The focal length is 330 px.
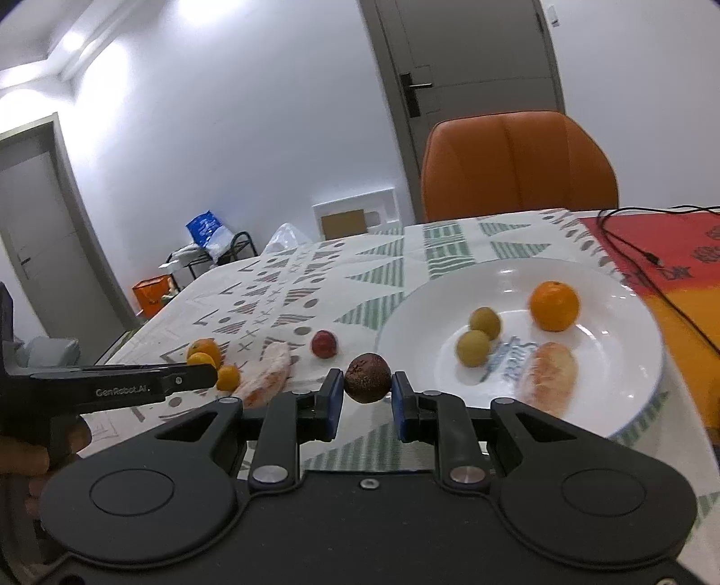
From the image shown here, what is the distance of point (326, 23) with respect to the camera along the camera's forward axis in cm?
126.0

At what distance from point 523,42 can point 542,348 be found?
1694 millimetres

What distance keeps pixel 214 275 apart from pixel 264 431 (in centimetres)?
60.9

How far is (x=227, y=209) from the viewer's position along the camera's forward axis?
189.4 cm

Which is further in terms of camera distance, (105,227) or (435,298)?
(105,227)

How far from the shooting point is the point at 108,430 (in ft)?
0.85

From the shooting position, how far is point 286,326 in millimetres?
357

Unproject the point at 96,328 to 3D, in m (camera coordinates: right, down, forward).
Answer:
(-2.214, 0.258, 2.039)

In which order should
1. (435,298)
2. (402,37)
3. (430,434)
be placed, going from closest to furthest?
(430,434) < (435,298) < (402,37)

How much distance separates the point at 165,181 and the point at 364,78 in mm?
1434

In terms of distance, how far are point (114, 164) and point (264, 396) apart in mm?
2598

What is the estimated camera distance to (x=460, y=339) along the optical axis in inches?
9.42

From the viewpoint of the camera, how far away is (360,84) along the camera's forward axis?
1.42 metres

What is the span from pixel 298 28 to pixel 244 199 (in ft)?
3.43

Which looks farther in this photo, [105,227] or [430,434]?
[105,227]

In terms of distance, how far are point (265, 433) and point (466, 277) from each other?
254 mm

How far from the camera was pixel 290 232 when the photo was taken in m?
1.72

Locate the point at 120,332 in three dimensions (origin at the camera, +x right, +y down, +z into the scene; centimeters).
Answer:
(-216.1, 30.7, 231.2)

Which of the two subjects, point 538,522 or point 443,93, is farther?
point 443,93

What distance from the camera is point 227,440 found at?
0.237ft

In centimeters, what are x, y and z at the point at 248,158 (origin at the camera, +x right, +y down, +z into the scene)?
(-69.0, -78.5, 170.7)

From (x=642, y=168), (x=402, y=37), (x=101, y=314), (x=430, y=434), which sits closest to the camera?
(x=430, y=434)

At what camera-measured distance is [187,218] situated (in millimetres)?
1961
